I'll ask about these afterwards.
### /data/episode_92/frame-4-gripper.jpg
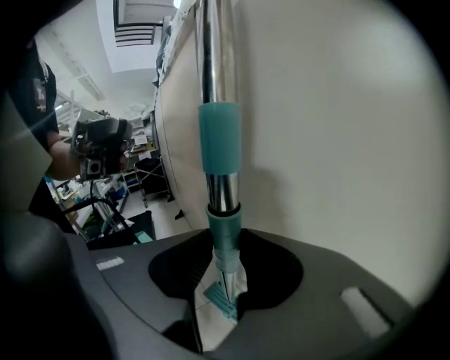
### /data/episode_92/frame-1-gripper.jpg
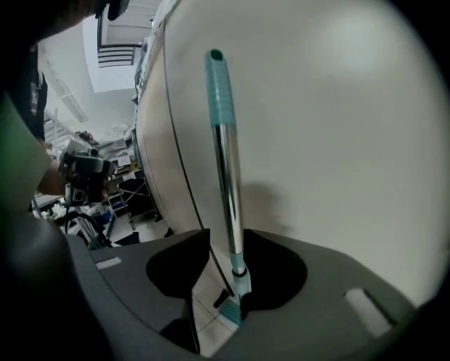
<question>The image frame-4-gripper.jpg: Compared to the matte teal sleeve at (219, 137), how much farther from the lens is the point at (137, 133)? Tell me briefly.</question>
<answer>It's 2.04m farther away.</answer>
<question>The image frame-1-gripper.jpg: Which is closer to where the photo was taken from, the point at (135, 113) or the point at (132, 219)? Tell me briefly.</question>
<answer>That would be the point at (135, 113).</answer>
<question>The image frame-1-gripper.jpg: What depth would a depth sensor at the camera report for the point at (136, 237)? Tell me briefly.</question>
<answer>Somewhere near 0.99m.</answer>
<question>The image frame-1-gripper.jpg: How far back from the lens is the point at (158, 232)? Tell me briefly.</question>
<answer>Roughly 1.28m.</answer>
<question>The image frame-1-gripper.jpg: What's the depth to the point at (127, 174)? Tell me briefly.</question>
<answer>It's 2.08m away.</answer>
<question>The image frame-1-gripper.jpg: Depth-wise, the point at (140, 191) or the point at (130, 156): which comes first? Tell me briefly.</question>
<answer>The closer one is the point at (140, 191).</answer>
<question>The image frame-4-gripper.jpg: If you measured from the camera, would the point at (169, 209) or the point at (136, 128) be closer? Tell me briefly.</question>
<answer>The point at (169, 209) is the nearer one.</answer>
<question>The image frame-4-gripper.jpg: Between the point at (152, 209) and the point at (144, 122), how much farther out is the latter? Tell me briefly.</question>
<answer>That's about 0.48m.</answer>
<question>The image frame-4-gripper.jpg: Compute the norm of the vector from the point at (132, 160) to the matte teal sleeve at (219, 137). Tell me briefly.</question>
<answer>Looks like 3.18m.</answer>
